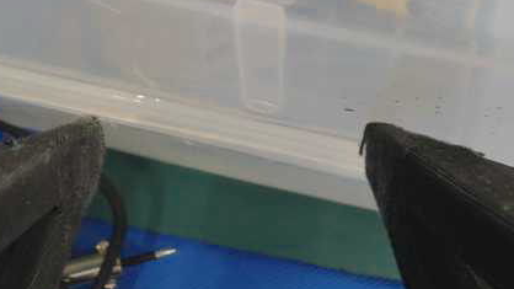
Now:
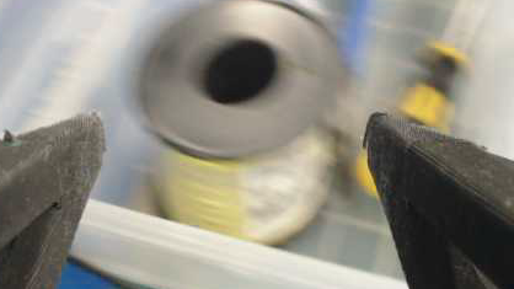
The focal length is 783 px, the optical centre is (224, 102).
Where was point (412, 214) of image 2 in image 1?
on the gripper
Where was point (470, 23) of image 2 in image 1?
out of view
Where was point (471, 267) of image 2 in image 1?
on the gripper
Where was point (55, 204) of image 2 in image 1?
on the gripper
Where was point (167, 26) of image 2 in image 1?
out of view
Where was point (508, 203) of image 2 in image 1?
on the gripper
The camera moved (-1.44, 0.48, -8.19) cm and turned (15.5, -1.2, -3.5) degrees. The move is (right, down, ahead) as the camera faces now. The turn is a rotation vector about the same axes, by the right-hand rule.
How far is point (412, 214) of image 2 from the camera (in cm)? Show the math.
Match in image 1: it moves with the camera, so can't triangulate
Estimated depth ≈ 14.1 cm
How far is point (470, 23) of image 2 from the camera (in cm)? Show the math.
Match in image 1: out of view, so can't triangulate
Estimated depth ≈ 41.7 cm
